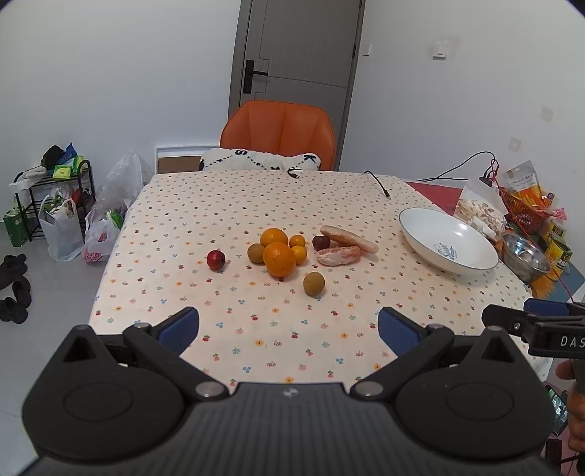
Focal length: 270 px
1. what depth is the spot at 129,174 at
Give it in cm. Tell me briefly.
138.7 centimetres or so.
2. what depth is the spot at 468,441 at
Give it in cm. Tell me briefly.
3.5 centimetres or so.
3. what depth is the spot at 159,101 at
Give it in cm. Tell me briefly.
142.9 centimetres or so.
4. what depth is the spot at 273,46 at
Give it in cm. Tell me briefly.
144.1 centimetres or so.
